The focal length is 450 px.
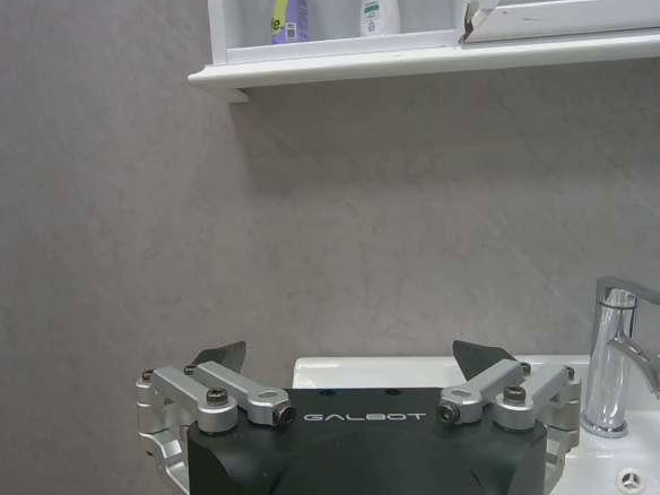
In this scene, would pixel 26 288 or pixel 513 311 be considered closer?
pixel 513 311

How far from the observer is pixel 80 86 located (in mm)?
624

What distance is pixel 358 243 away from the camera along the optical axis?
0.61 metres

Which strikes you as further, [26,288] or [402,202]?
[26,288]

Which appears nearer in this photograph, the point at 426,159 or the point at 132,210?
the point at 426,159

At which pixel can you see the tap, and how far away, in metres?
(619, 355), 0.505 metres

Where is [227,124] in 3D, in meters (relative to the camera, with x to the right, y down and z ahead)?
(-0.140, -0.168, 0.606)

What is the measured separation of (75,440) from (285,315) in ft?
1.39

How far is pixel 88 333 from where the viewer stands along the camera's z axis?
0.68m

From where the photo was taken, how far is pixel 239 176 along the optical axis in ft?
2.02

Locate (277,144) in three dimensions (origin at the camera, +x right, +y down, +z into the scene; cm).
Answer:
(-7.1, -14.0, 60.1)

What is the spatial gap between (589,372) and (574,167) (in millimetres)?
255

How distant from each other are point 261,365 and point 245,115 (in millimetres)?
358

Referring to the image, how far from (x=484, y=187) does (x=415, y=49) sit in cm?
20.4

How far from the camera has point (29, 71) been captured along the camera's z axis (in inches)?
24.80

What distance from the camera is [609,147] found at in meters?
0.55

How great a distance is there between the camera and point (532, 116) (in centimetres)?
55.8

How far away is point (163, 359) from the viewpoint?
0.68 m
